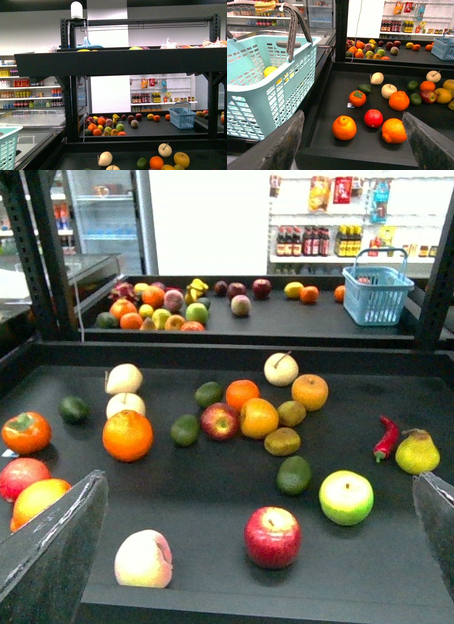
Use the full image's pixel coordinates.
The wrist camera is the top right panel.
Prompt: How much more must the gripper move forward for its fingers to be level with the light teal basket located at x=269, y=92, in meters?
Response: 0.161 meters

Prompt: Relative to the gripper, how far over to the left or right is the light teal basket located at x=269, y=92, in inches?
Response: left by 5.9 inches

